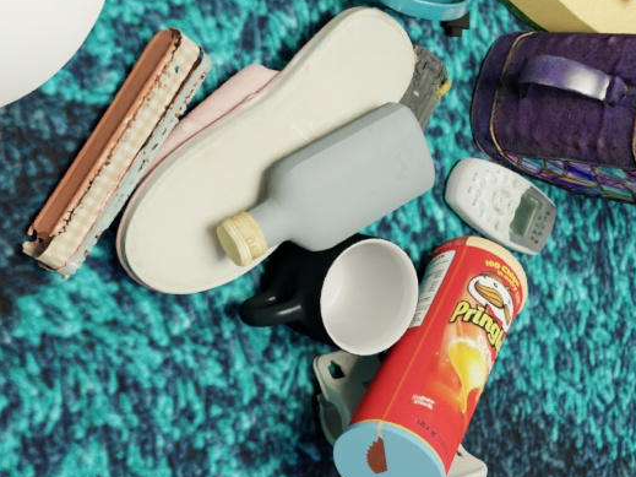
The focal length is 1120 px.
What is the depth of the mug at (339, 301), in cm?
83.4
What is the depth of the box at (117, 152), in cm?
76.8
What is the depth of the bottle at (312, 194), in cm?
80.1
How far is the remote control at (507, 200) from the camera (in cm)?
97.6
